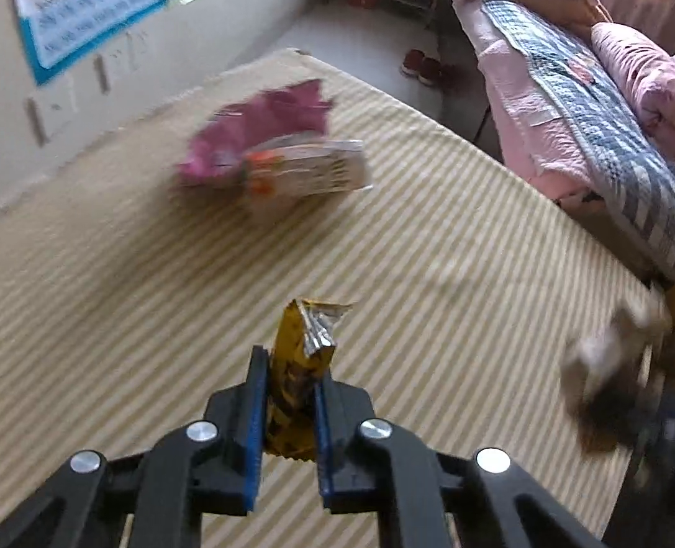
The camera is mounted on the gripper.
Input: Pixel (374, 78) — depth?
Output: Along the camera's viewing axis, pixel (374, 78) is 1.342m out.
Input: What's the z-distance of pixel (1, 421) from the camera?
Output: The estimated depth of pixel (1, 421) from the camera is 0.145m.
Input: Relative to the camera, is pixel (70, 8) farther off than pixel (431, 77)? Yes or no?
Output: No.
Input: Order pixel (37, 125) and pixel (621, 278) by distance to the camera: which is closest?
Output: Looking at pixel (37, 125) and pixel (621, 278), the camera sits closer to pixel (621, 278).
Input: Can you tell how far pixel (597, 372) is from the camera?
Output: The depth of pixel (597, 372) is 0.129m.
